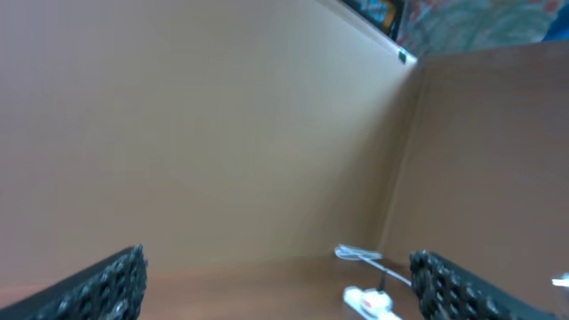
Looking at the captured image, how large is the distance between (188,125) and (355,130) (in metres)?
0.538

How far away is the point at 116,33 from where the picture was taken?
52.3cm

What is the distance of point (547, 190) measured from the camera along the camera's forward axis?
751 mm

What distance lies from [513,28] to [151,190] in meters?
2.582

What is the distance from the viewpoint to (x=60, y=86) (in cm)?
49.4

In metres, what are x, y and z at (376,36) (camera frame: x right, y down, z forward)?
(0.290, -0.394, 0.910)

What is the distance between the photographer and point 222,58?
2.120 feet

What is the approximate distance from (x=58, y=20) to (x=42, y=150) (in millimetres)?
223

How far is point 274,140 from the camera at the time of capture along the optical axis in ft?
2.520

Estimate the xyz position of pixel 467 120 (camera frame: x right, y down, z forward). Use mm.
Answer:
(593, -132, 931)

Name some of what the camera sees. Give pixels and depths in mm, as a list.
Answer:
- socket (369,303): 643 mm

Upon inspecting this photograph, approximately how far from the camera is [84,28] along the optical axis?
1.628 ft

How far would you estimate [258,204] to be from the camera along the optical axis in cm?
77.9

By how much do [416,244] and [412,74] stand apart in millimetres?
620

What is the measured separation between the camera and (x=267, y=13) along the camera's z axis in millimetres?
685

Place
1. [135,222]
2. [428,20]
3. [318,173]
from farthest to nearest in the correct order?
[428,20] > [318,173] > [135,222]

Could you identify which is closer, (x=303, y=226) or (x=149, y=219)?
(x=149, y=219)

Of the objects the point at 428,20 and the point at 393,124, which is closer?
the point at 393,124
